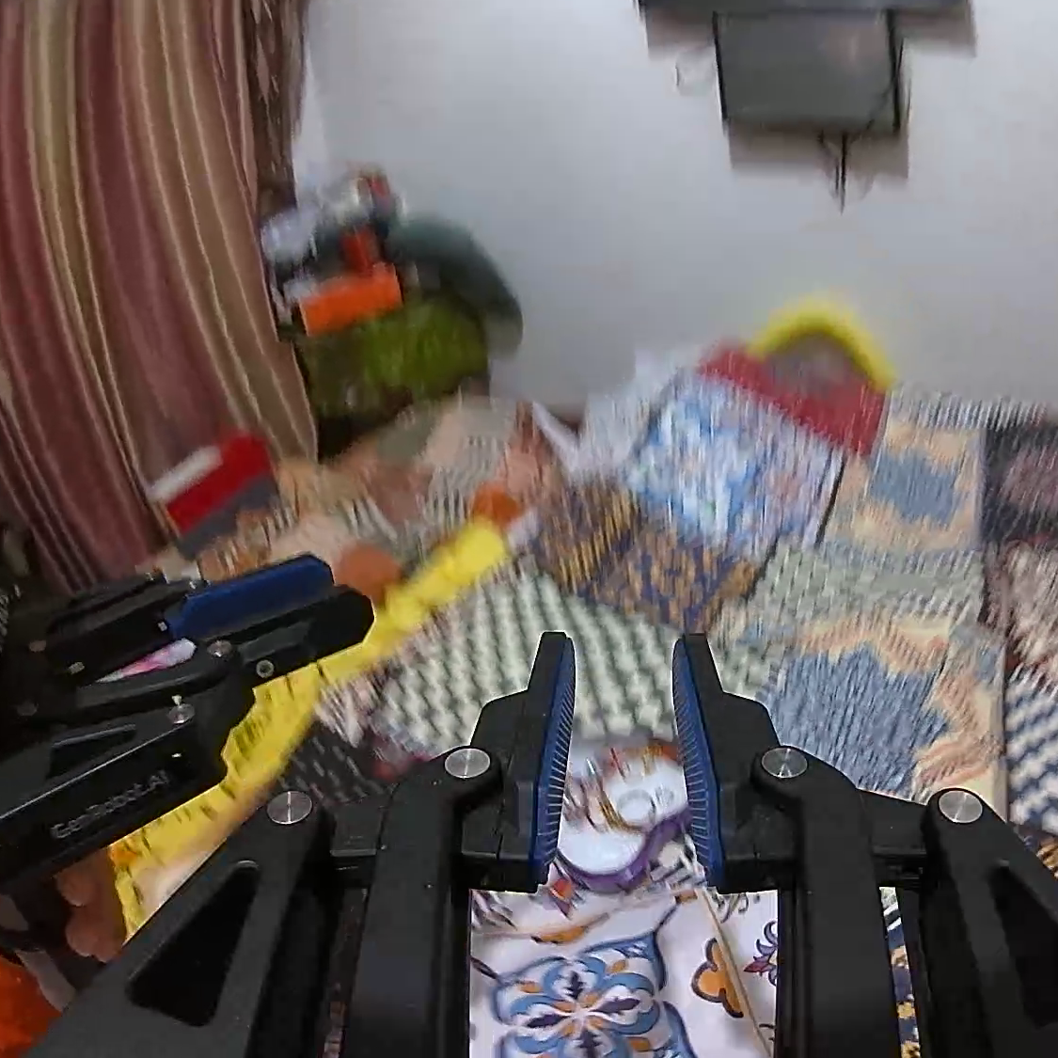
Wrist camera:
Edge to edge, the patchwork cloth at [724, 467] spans 8 inches.
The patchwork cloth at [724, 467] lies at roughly 23 inches from the camera.
